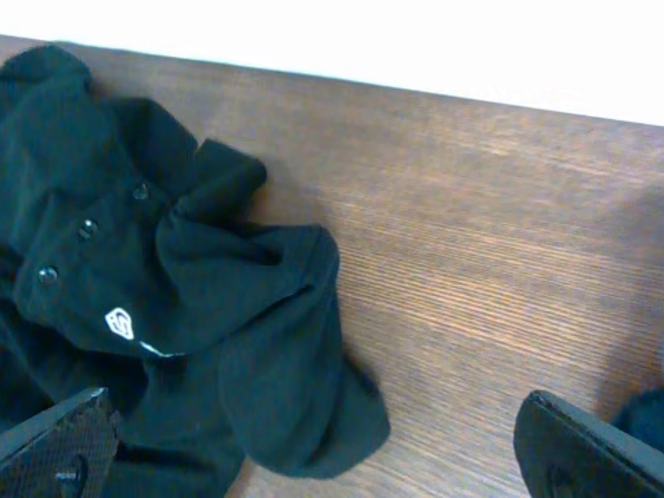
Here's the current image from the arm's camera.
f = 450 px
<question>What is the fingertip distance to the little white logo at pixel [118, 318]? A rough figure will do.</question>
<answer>0.23 metres.</answer>
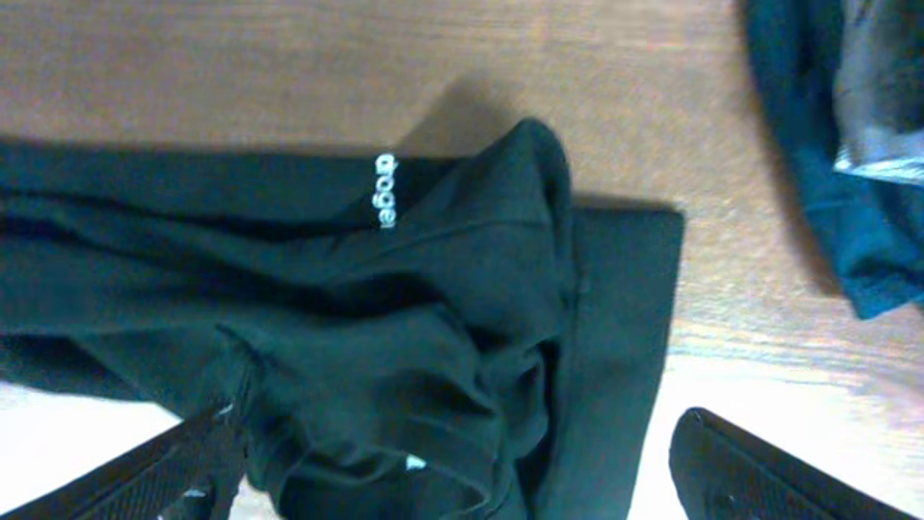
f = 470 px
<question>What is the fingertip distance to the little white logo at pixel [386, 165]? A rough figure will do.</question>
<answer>0.20 metres.</answer>
